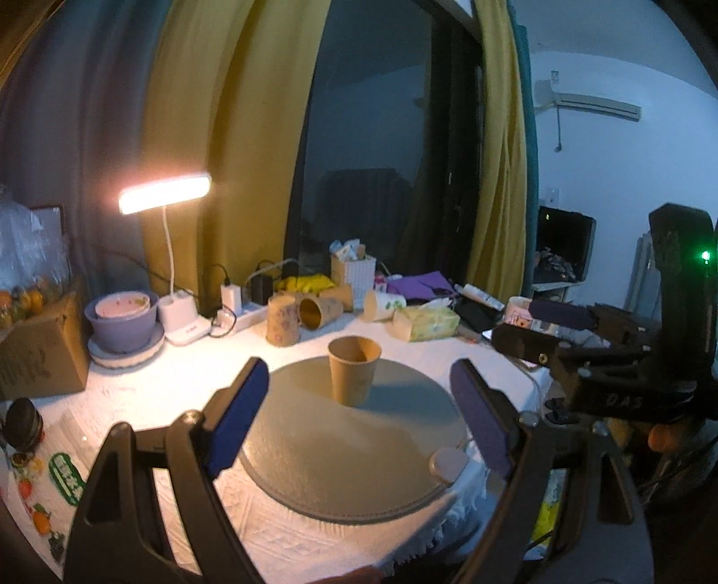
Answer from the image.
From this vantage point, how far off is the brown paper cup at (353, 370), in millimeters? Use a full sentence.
Looking through the camera, the brown paper cup at (353, 370) is about 333 mm away.
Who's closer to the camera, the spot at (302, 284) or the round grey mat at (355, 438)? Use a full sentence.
Of the round grey mat at (355, 438) and the spot at (302, 284), the one nearer the lens is the round grey mat at (355, 438).
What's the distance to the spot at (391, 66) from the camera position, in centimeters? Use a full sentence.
Measured from the camera, the spot at (391, 66) is 84.0 cm away.
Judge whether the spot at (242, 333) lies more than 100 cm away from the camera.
No.
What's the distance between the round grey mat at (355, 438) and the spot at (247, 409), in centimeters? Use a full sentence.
The direct distance between the round grey mat at (355, 438) and the spot at (247, 409) works out to 26.0 cm.
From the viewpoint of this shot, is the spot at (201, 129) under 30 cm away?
No.
